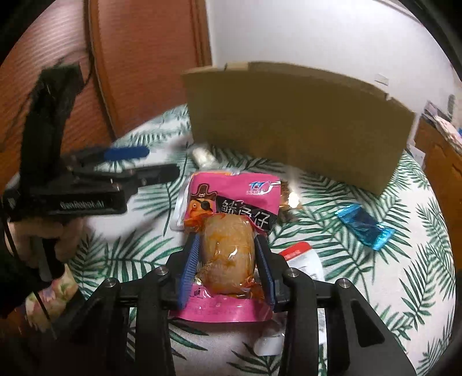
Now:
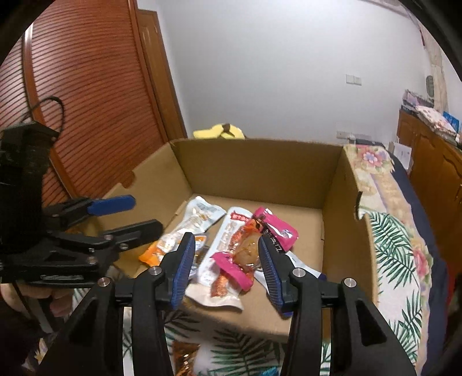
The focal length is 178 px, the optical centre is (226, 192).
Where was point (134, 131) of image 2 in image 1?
[178, 76]
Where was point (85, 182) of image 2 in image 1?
[126, 108]
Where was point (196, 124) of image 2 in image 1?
hidden
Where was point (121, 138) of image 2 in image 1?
[167, 79]
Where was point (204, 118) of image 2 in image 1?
hidden
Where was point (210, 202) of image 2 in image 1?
hidden
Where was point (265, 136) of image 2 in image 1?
hidden
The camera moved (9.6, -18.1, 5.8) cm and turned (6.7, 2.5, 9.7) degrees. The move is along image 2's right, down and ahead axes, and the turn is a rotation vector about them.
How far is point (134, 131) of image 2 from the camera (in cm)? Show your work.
In image 1: (178, 76)
Lens distortion: too large to triangulate
Estimated depth ≈ 87.1 cm
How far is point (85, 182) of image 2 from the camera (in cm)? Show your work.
In image 1: (126, 108)
Lens distortion: too large to triangulate
Estimated depth ≈ 62.1 cm
